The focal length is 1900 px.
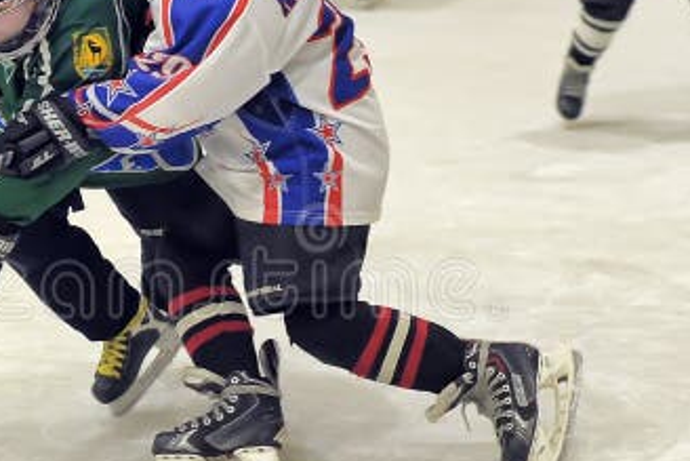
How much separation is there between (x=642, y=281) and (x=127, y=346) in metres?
0.96

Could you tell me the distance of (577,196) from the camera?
374 cm

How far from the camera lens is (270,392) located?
243 centimetres

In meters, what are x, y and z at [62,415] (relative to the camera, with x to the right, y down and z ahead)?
(-0.40, 0.26, 2.66)

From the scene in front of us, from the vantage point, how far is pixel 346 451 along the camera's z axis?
2.49 meters

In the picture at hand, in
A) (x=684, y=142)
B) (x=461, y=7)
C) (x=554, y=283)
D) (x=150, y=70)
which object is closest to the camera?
(x=150, y=70)

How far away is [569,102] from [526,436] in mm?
2102

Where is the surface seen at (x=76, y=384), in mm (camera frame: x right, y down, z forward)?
(-396, 227, 2784)

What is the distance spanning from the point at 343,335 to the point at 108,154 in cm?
37

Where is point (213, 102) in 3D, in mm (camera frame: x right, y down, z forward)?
(-151, -147, 2181)

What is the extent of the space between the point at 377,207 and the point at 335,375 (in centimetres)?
50

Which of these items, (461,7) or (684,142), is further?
(461,7)

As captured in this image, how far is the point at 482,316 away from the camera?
3.04 m

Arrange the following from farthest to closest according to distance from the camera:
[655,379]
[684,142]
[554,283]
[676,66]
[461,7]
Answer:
[461,7], [676,66], [684,142], [554,283], [655,379]

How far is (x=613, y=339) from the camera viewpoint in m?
2.90

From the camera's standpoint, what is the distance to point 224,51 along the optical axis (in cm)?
217

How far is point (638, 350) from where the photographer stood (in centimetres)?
284

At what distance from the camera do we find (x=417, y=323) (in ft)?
7.88

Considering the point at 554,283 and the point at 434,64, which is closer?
the point at 554,283

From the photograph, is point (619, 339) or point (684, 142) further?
point (684, 142)

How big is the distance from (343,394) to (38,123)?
718 millimetres

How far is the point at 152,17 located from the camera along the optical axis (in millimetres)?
2290

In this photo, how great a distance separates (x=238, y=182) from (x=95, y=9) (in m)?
0.27
